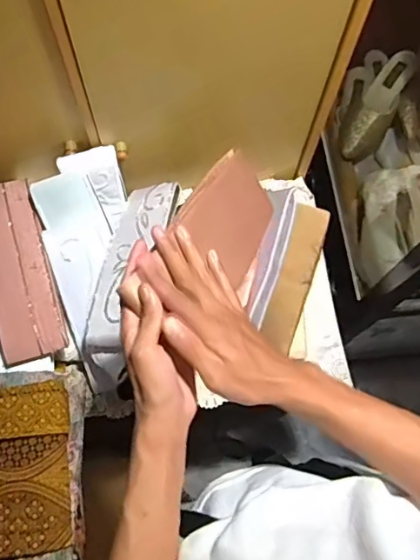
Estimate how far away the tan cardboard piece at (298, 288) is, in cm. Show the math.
Edge pixels: (317, 207), (272, 349)
True size ≈ 25.2 cm
Size in the image = sqrt((317 - 272)^2 + (349 - 207)^2) = 149 px
Focal length ≈ 530 px
Distance = focal length * true size / size in the image = 530 * 25.2 / 149 = 89.6 cm
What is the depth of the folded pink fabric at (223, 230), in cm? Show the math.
Edge pixels: (231, 151), (237, 291)
True size ≈ 15.9 cm
Size in the image = sqrt((237 - 231)^2 + (291 - 151)^2) = 140 px
Distance = focal length * true size / size in the image = 530 * 15.9 / 140 = 60.2 cm
